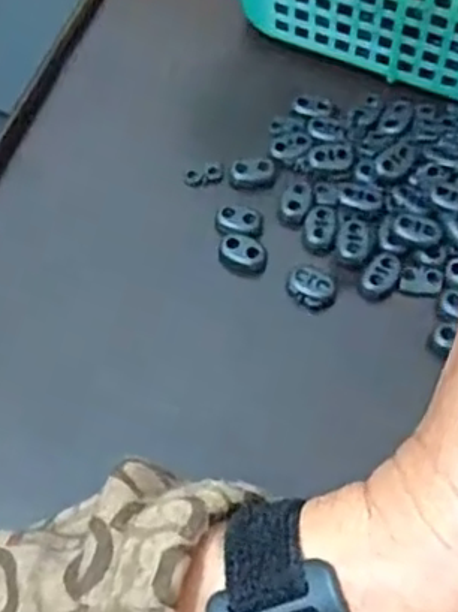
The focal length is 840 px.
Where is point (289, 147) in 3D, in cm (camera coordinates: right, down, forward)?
(2.8, -7.5, 40.5)

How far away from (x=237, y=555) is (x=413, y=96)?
281 millimetres

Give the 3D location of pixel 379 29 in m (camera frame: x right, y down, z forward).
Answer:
(0.068, -0.126, 0.397)

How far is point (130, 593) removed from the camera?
0.207 m

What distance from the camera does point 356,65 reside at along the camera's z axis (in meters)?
0.422

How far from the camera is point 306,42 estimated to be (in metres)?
0.426

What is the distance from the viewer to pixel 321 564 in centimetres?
20.4

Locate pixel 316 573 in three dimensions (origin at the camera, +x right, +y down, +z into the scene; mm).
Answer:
(21, 65, 204)

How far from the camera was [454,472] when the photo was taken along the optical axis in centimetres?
20.0

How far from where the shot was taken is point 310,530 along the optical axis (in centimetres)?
21.4

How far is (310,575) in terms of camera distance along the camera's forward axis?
20.4 centimetres

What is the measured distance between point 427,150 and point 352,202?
0.044 metres

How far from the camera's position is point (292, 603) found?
0.665 feet

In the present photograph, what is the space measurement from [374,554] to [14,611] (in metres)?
0.100

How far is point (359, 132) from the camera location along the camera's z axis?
1.339ft
